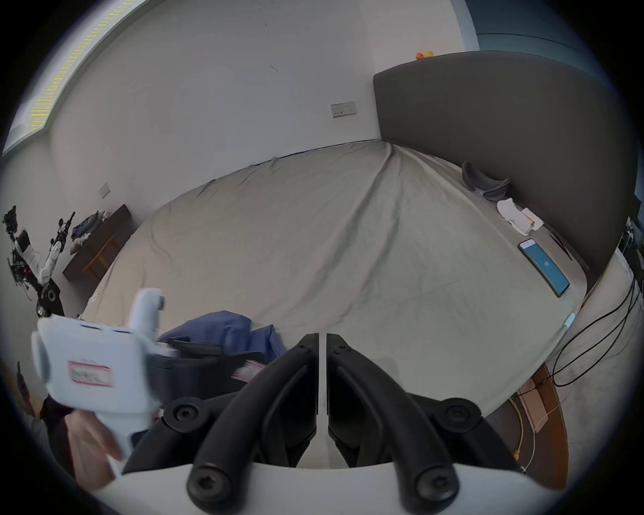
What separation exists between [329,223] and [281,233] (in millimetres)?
127

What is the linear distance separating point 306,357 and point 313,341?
0.016 metres

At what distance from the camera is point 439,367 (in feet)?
0.620

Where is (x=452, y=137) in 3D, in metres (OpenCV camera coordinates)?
(0.536, -0.493, 0.555)

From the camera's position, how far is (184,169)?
109.7cm

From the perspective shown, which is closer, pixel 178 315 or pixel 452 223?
pixel 178 315

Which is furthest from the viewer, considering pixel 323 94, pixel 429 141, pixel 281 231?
pixel 323 94

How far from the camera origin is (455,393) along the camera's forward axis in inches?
6.19

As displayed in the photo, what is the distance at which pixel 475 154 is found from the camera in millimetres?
479

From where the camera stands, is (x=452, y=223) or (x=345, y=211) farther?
(x=345, y=211)

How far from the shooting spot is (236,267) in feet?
1.374

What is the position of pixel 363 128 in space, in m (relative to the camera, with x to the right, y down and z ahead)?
(0.306, -0.957, 1.176)

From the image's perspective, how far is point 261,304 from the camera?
1.068ft

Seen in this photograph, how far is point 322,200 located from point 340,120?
0.982m

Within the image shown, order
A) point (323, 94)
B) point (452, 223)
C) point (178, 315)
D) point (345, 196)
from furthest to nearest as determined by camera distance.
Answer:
point (323, 94) > point (345, 196) > point (452, 223) > point (178, 315)

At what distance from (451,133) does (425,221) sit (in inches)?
20.89

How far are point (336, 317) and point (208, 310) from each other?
260mm

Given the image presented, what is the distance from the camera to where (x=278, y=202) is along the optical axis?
2.060 feet

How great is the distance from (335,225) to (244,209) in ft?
1.269

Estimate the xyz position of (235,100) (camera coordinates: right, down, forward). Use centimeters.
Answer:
(-57.4, -104.3, 89.3)

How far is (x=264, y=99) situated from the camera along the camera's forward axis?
0.938 m

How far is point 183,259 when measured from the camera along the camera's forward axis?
0.500m

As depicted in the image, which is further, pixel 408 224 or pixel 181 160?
pixel 181 160
